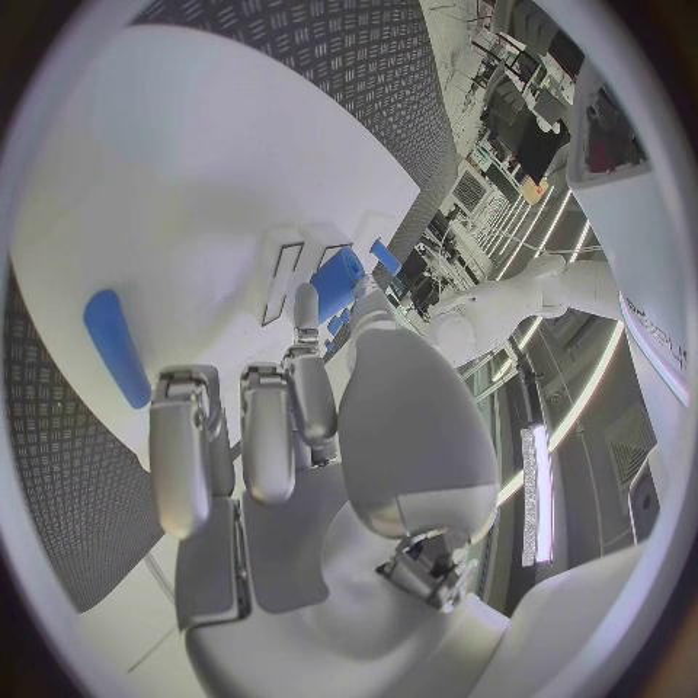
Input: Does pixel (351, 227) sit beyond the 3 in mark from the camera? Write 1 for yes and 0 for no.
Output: 1
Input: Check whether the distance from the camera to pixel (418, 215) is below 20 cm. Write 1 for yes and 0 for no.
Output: 0
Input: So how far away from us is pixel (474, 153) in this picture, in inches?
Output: 79.9
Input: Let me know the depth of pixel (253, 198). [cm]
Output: 7.9
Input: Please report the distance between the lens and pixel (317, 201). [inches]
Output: 4.6
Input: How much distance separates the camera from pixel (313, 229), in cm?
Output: 13.1
